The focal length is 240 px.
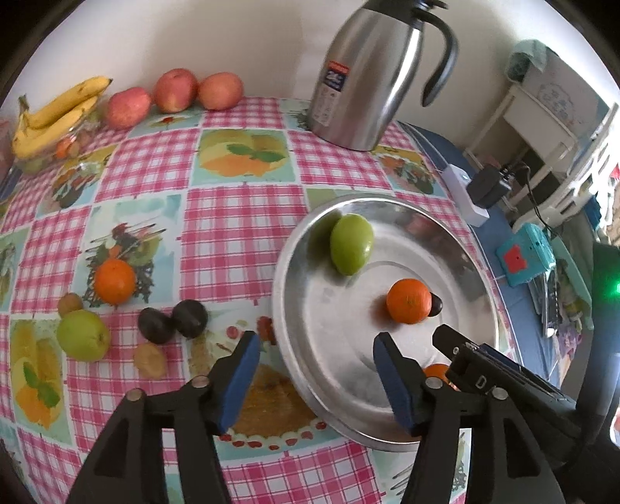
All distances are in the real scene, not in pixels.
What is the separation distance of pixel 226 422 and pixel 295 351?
0.084 m

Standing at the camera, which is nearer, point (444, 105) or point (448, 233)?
point (448, 233)

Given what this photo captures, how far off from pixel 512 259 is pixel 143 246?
476 millimetres

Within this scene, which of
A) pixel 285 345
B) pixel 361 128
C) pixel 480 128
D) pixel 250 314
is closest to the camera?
pixel 285 345

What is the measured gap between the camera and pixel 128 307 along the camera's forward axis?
147 mm

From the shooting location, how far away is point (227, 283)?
18.1cm

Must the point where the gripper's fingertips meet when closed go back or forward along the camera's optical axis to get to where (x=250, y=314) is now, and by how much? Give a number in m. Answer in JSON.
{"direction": "forward", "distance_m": 0.045}

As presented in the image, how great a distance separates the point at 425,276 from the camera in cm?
23.8

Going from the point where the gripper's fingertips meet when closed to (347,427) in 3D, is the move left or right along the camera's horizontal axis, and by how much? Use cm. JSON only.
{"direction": "right", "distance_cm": 2.1}

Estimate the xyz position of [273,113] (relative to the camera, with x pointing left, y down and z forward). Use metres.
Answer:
(0.065, -0.255, 0.316)

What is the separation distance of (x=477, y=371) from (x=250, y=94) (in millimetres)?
480

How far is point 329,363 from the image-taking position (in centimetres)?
17.2

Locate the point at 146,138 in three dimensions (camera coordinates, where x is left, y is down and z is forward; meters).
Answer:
(0.229, -0.184, 0.227)

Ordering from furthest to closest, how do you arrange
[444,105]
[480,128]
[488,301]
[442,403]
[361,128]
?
[480,128], [444,105], [361,128], [488,301], [442,403]

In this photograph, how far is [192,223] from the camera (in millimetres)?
194

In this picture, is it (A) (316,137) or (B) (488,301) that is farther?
(A) (316,137)

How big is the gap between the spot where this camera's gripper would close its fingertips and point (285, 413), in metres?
0.071

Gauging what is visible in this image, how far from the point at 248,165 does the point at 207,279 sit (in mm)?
142

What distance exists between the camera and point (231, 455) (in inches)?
4.87

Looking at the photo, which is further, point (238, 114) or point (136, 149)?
point (238, 114)

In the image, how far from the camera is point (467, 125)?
445 millimetres

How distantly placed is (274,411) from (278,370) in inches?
1.23

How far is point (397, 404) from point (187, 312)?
0.448ft

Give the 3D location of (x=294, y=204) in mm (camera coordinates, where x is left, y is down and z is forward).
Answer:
(20, -69, 235)

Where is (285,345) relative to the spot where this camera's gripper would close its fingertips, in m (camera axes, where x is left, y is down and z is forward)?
(0.017, 0.010, 0.010)

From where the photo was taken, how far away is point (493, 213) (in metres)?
0.373

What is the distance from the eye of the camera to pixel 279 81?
0.321 metres
